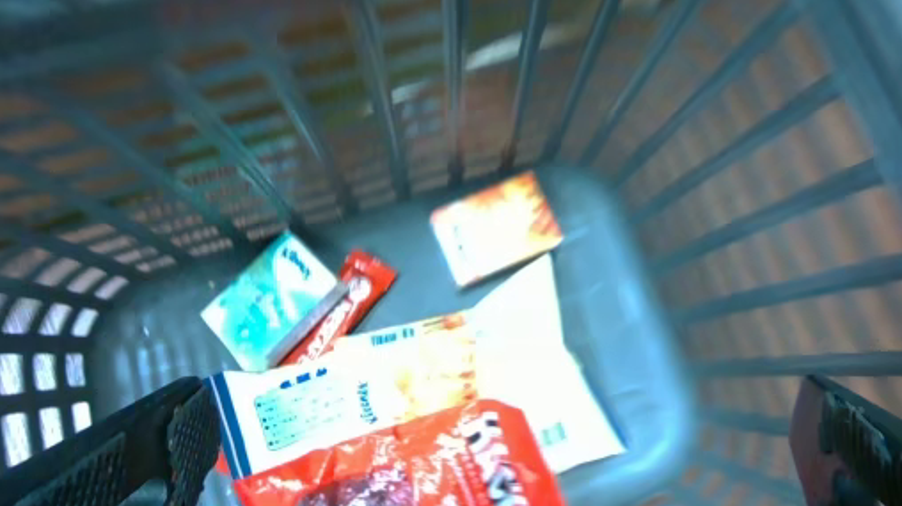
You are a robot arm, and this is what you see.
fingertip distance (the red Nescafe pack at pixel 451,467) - 24.3 centimetres
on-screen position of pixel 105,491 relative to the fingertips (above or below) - below
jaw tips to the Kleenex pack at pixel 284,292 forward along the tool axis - 22.1 centimetres
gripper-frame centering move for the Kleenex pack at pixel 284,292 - 13.4 centimetres left and 13.1 centimetres down
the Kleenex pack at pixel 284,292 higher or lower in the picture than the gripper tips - higher
